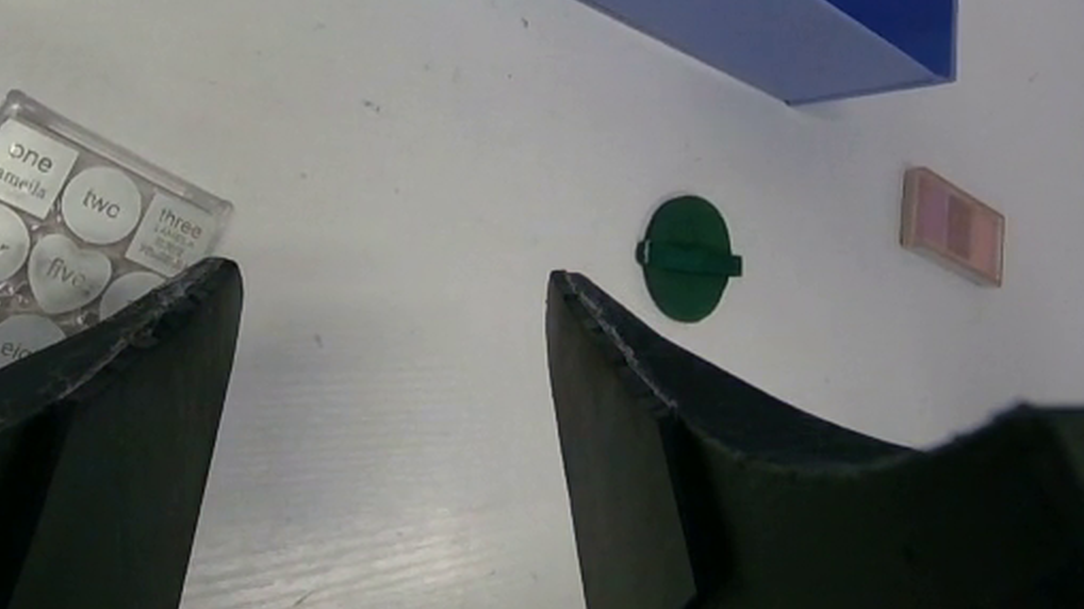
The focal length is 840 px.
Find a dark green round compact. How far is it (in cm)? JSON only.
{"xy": [688, 262], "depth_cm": 35.0}
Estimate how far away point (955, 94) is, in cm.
51.8
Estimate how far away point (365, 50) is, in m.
0.276
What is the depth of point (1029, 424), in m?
0.035
